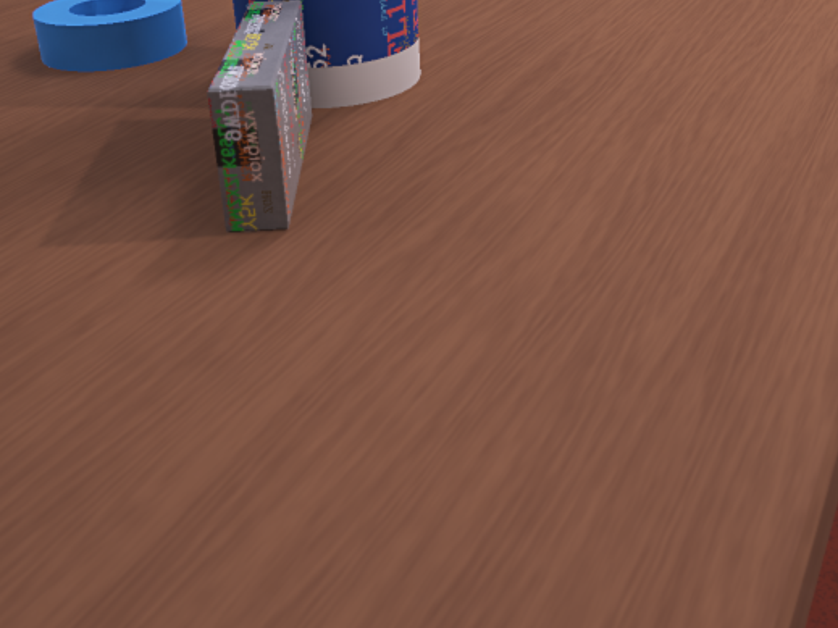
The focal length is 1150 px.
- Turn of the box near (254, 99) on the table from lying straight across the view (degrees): 89°
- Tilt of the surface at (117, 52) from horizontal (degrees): 90°
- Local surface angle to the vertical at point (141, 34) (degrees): 0°
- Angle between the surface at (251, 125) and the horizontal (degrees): 90°
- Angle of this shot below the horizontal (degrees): 29°
